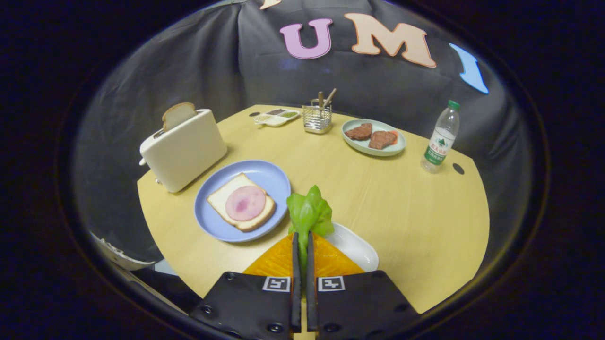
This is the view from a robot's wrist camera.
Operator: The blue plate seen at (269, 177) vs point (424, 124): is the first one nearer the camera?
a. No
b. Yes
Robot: b
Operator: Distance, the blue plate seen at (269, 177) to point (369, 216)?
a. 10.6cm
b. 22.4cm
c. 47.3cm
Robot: b
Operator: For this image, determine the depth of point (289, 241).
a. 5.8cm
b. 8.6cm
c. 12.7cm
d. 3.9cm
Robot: c
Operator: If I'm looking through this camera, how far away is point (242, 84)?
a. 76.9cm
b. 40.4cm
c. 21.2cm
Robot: a
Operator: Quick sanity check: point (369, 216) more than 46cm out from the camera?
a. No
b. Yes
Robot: a
